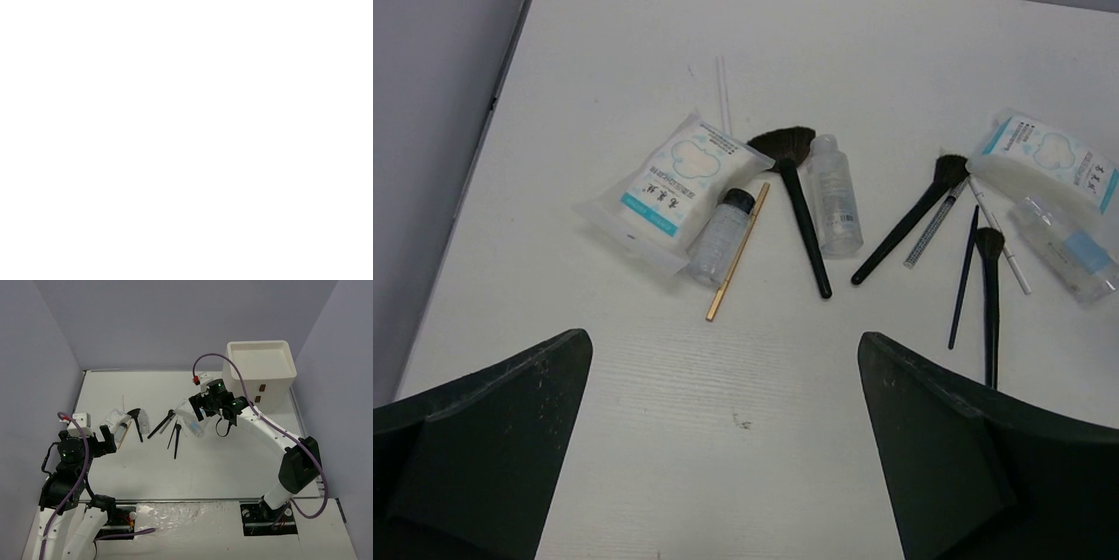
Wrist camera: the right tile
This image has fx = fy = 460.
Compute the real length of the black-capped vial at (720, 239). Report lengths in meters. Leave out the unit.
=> 0.094
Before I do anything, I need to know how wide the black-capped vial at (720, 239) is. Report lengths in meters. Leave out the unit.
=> 0.033
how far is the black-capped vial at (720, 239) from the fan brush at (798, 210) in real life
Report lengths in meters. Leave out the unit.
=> 0.088
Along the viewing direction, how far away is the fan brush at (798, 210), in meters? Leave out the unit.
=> 0.437
